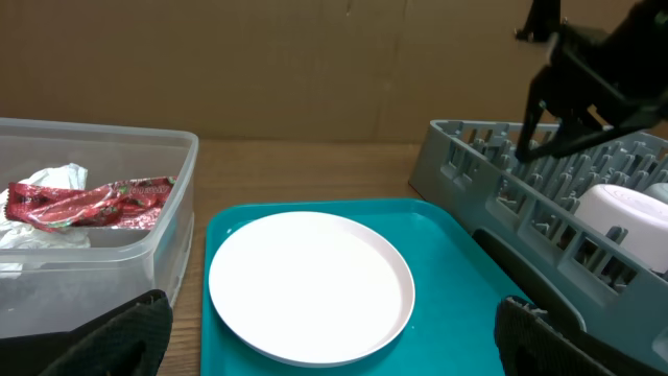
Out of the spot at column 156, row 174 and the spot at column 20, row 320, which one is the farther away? The spot at column 156, row 174
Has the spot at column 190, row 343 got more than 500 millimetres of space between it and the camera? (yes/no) No
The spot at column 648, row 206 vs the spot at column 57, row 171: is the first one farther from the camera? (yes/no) Yes
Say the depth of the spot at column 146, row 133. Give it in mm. ~330 millimetres
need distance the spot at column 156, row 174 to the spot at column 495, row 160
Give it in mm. ~513 millimetres
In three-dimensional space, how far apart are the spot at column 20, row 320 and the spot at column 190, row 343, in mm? ~106 millimetres
